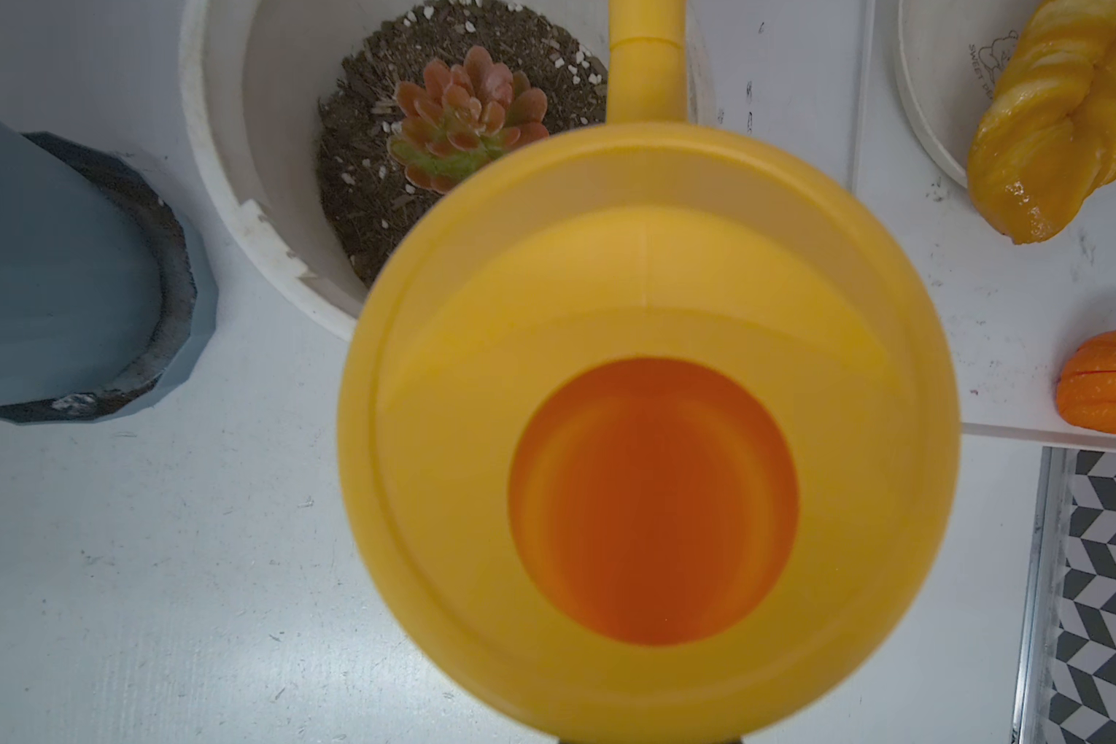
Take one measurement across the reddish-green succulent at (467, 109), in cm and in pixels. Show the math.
True size ≈ 6.4 cm
Endpoints: (391, 153), (527, 76)
Apparent size = √((527 - 391)² + (153 - 76)²) = 156 px
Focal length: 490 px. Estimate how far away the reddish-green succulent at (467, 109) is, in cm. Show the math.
Distance = focal length · true size / apparent size = 490 · 6.4 / 156 = 20.1 cm
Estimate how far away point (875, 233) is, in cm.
7.9
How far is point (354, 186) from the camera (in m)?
0.198
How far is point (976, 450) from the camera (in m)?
0.375
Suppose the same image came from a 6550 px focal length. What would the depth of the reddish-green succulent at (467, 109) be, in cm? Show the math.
Distance = focal length · true size / apparent size = 6550 · 6.4 / 156 = 268.7 cm
